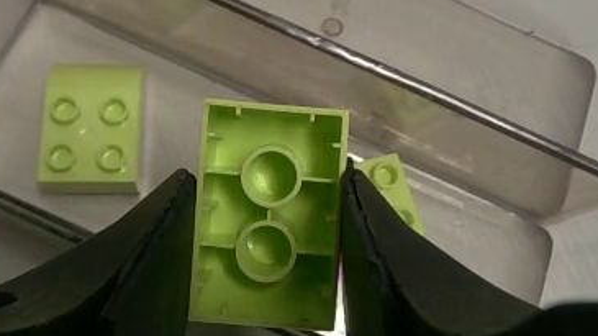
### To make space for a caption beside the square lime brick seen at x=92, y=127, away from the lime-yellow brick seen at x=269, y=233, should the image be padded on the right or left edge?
left

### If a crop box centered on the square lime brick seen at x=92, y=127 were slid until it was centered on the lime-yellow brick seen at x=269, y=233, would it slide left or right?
right

